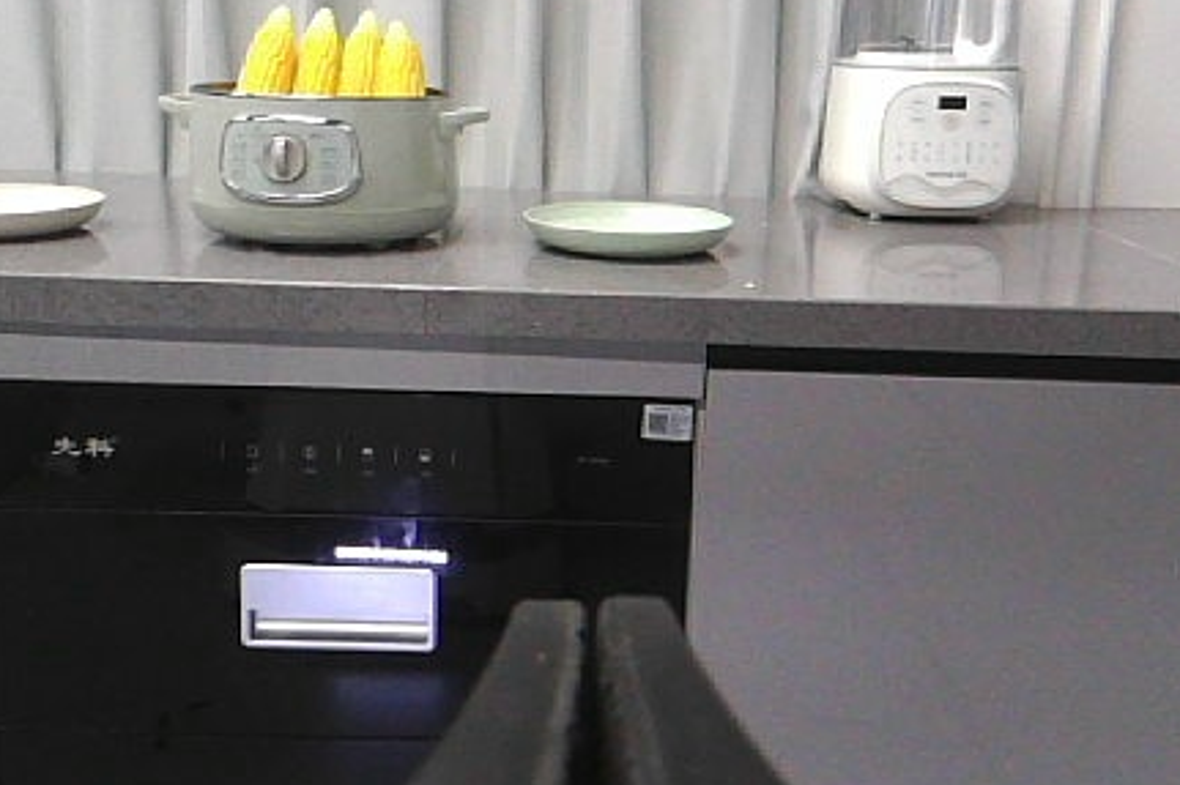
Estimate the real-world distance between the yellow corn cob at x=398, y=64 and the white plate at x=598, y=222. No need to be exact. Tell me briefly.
Roughly 246 mm in a straight line.
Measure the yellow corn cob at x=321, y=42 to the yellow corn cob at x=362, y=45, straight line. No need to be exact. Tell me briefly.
roughly 40 mm
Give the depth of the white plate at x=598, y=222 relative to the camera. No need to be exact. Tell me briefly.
Looks like 1342 mm.
